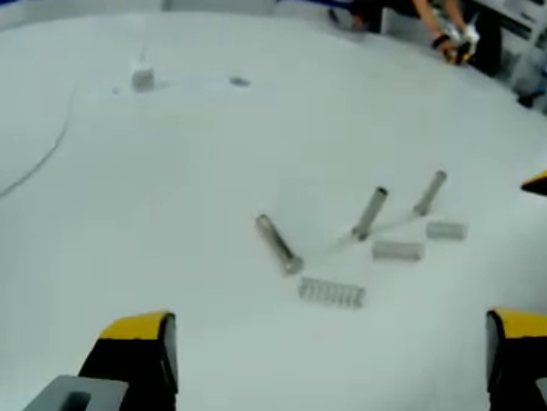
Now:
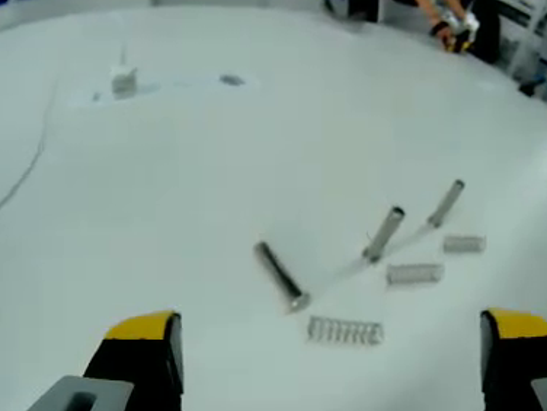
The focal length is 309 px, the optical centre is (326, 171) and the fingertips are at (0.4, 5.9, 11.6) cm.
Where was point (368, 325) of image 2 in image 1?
[354, 289]
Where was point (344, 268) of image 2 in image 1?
[335, 243]
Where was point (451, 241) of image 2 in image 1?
[434, 226]
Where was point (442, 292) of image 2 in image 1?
[424, 269]
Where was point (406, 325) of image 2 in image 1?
[389, 294]
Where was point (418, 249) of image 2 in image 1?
[403, 231]
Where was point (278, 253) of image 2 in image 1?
[276, 224]
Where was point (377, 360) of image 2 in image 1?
[361, 321]
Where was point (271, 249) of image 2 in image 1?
[270, 221]
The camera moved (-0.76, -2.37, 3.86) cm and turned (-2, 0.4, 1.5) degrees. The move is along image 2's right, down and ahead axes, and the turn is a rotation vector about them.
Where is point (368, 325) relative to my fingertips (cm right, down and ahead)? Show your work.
Same point in image 1: (354, 289)
Lens distortion: too large to triangulate
Depth ≈ 20.4 cm
Right of the camera ≈ 3.1 cm
Down from the camera ≈ 11.2 cm
From the fingertips = (right, down, depth) - fingertips = (3.1, 11.2, 20.4) - (0.4, 5.9, 11.6) = (2.7, 5.3, 8.8) cm
Between the fingers? no
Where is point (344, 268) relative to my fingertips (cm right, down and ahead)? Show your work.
Same point in image 1: (335, 243)
Lens distortion: too large to triangulate
Depth ≈ 24.1 cm
Right of the camera ≈ 1.4 cm
Down from the camera ≈ 7.9 cm
From the fingertips = (right, down, depth) - fingertips = (1.4, 7.9, 24.1) - (0.4, 5.9, 11.6) = (1.0, 2.0, 12.5) cm
Between the fingers? no
